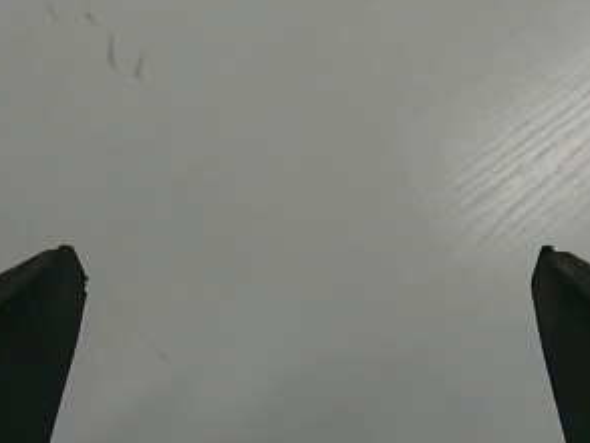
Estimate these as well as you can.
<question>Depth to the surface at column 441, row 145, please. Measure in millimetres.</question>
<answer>roughly 368 mm</answer>
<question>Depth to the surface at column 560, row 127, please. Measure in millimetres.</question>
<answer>roughly 359 mm</answer>
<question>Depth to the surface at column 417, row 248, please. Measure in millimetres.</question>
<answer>roughly 366 mm</answer>
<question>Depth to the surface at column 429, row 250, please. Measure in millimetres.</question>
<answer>roughly 365 mm</answer>
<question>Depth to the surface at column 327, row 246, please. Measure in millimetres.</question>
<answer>roughly 373 mm</answer>
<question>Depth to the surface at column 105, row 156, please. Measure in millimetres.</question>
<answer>roughly 395 mm</answer>
